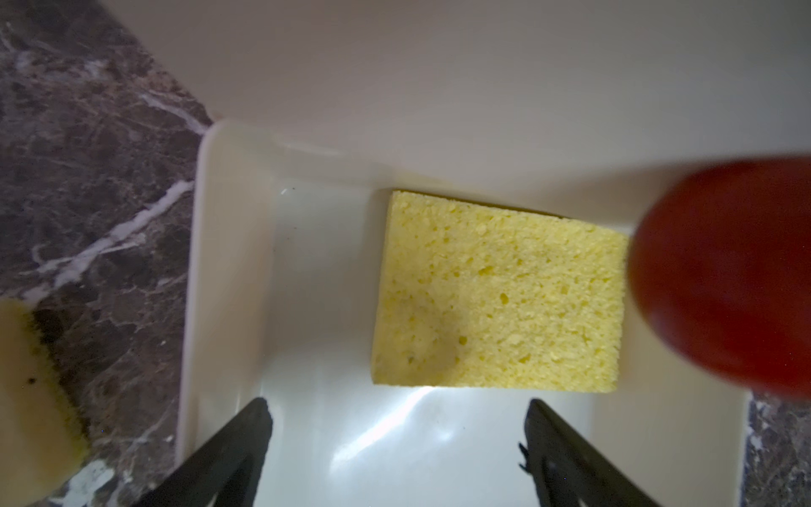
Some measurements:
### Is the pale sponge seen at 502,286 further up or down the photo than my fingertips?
up

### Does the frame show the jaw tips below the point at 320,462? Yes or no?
no

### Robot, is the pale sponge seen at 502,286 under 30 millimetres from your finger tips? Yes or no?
no

